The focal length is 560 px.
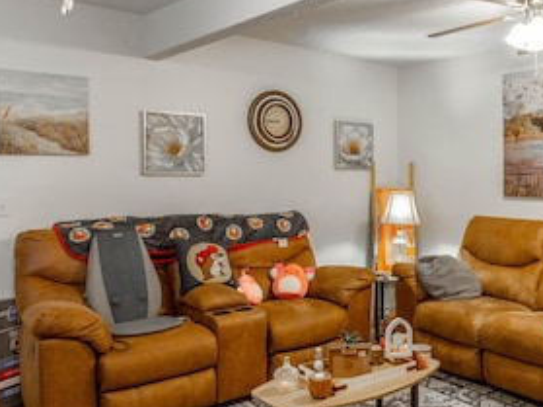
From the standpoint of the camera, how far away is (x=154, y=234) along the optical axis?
12.6 ft

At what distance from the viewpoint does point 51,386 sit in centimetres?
289

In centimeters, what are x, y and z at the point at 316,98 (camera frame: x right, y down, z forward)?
(41, -91, 483)

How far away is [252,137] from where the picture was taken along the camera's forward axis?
14.8 feet

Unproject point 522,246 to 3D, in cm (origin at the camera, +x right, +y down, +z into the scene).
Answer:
(182, 32, 383)

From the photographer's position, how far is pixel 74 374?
2922 mm

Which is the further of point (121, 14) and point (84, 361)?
point (121, 14)

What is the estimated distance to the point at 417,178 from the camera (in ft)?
16.9

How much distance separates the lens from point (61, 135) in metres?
3.82

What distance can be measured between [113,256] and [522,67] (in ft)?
10.6

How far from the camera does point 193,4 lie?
11.2 feet

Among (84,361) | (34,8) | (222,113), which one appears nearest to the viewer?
(84,361)

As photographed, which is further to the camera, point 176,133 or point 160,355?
point 176,133

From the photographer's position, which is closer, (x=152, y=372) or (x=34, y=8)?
(x=152, y=372)

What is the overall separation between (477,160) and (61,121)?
10.2 ft

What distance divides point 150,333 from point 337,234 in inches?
85.9

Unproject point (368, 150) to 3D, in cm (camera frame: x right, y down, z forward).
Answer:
(92, -49, 515)

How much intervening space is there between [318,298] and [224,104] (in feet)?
5.34

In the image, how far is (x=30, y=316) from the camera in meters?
3.03

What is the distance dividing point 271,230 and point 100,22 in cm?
180

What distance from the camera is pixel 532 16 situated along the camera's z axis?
2816mm

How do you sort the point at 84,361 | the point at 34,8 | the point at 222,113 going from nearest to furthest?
the point at 84,361 → the point at 34,8 → the point at 222,113

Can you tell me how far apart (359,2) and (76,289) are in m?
2.35
